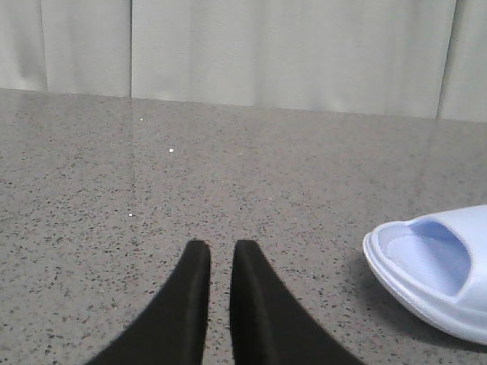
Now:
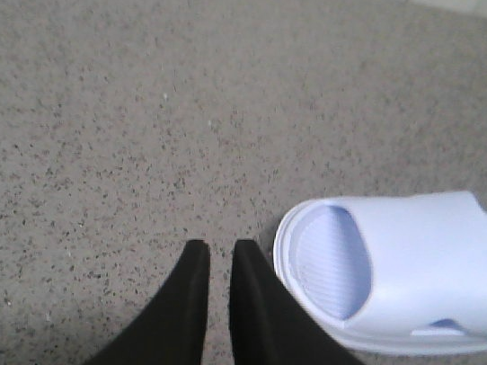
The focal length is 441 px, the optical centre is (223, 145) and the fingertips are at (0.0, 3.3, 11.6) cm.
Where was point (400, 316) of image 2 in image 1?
out of view
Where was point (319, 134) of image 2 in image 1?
[385, 198]
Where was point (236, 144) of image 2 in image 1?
[307, 205]
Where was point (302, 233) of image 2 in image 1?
[389, 243]
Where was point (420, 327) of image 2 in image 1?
out of view
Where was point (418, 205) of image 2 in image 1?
out of view
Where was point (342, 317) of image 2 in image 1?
[449, 294]
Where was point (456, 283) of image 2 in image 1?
out of view
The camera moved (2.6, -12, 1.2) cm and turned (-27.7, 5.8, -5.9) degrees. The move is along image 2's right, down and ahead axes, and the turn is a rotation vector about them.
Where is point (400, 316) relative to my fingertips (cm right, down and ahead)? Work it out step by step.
In image 1: out of view, so can't triangulate
Depth by eye ≈ 23.3 cm
Right of the camera ≈ 9.2 cm
Down from the camera ≈ 8.9 cm
From the fingertips = (right, down, depth) − fingertips = (9.2, 8.9, 23.3) − (0.0, 3.3, 11.6) = (9.2, 5.6, 11.7) cm
Between the fingers? no
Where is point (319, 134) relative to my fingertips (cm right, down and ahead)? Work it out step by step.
In image 1: (385, 198)
Lens distortion: small
Without the rotation = (385, 198) rotated by (27.7, -5.8, 5.9) degrees = (347, -6)
Parallax in y = -6 − 134 = -140 px
Pixels from centre = -6 − 145 = -151 px
Depth = (focal length × move down − pixels from centre × move ahead) ÷ parallax = (441 × (-12) − (-151) × 1.2) ÷ (-140) = (-5292 − (-181.2)) ÷ (-140) = -5110.8 ÷ (-140) = 36.5 cm
Right of the camera = (x − centre x) × depth ÷ focal length = (319 − 223) × 36.5 ÷ 441 = 7.9 cm
Down from the camera = (y − centre y) × depth ÷ focal length = (134 − 145) × 36.5 ÷ 441 = -0.9 cm
From the fingertips = (right, down, depth) − fingertips = (7.9, -0.9, 36.5) − (0.0, 3.3, 11.6) = (7.9, -4.2, 24.9) cm
Between the fingers? no
